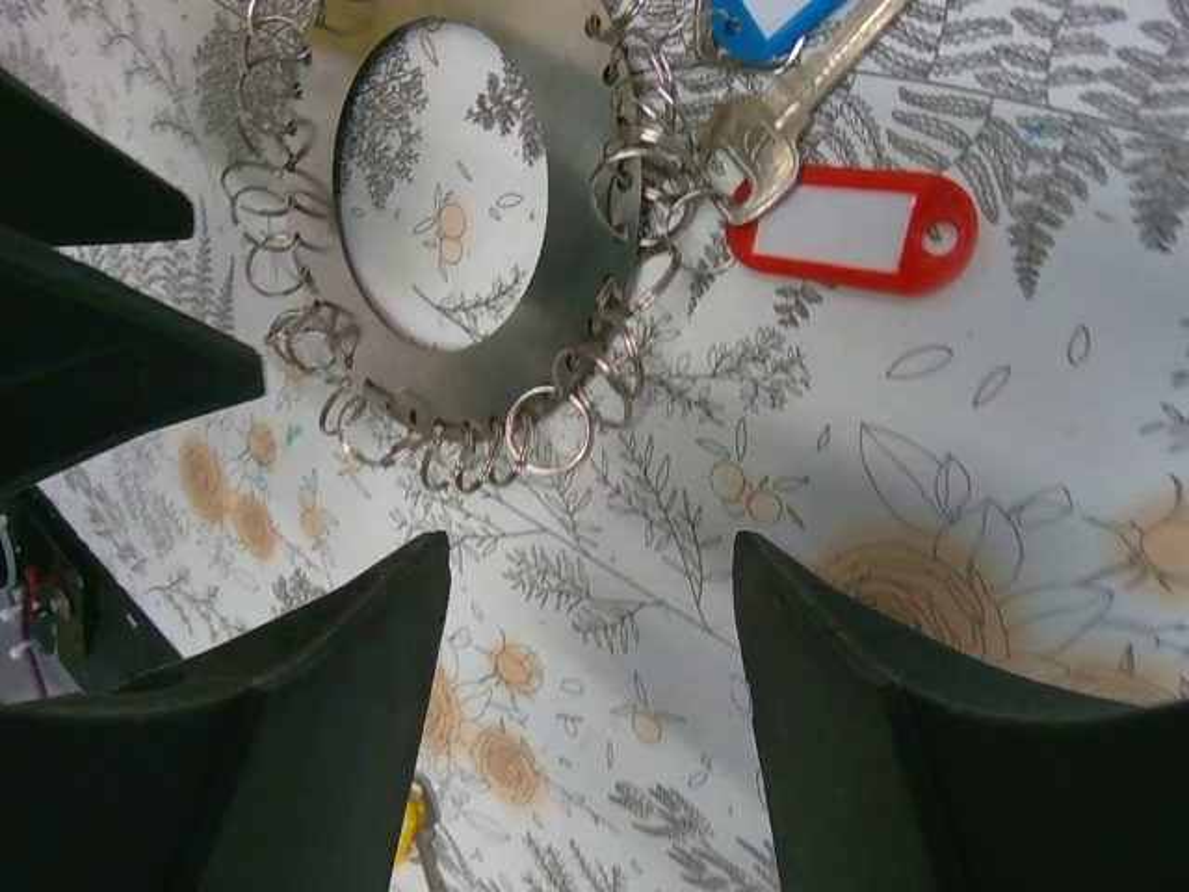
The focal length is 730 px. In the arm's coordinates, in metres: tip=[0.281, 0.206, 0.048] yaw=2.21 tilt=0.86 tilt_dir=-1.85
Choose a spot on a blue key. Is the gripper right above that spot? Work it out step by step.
Blue key: pixel (757, 32)
Where the gripper would land: (679, 503)
Error right in the image ≈ 0.018 m
Error up in the image ≈ 0.101 m
Image right, in the arm's axes = (cos(yaw), sin(yaw)) = (cos(2.21), sin(2.21)) = (-0.597, 0.803)
Image up, in the arm's axes = (-sin(yaw), cos(yaw)) = (-0.803, -0.597)
Move = error right × image right + error up × image up = 0.018 × (-0.597, 0.803) + 0.101 × (-0.803, -0.597) = (-0.092, -0.046) m
Goal = tip + move = (0.281, 0.206) + (-0.092, -0.046) = (0.189, 0.160) m
Length of the move = √((-0.092)² + (-0.046)²) = 0.103 m
Lined up (within 0.02 m)? 0.103 ≥ 0.02, so no
